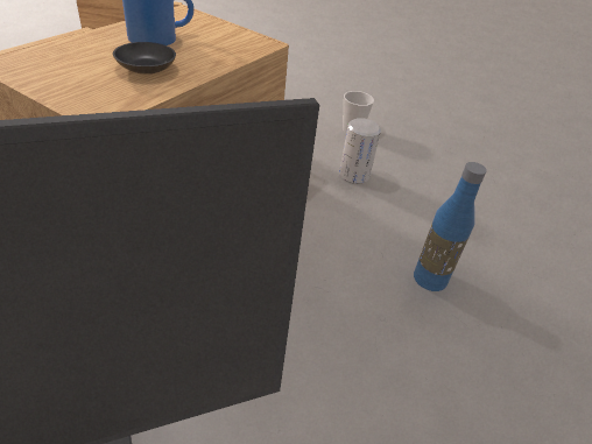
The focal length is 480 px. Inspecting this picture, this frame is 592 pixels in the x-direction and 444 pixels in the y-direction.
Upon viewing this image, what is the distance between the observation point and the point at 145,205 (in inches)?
11.30

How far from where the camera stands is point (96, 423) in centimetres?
41.8

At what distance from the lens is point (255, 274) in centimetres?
36.1

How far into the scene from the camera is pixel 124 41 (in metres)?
0.790

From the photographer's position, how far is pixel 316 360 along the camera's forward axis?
0.678 meters

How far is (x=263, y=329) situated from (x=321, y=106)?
0.923 metres

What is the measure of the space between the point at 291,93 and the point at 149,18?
56.9cm

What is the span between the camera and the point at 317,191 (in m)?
0.971

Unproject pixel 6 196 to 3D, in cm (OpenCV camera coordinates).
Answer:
(-14.8, -1.3, 25.4)

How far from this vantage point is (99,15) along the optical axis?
964 mm

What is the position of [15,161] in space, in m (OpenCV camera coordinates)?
(-0.138, -0.030, 0.244)

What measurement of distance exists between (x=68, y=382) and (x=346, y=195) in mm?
684

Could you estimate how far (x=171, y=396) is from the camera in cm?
43.1

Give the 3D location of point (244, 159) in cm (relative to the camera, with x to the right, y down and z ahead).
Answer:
(-3.1, -3.7, 28.9)

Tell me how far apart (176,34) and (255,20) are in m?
0.909

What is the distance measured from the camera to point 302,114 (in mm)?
283
